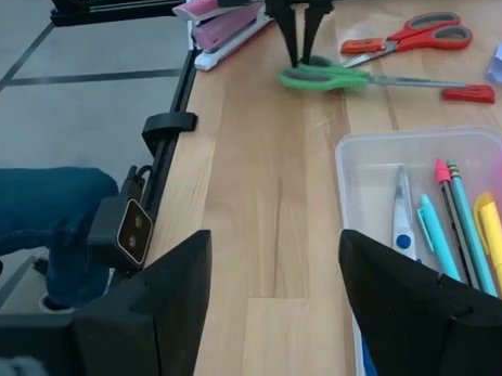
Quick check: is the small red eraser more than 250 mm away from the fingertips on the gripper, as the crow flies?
Yep
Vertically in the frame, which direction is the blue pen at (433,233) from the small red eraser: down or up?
Down
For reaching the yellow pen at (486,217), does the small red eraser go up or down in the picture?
Down
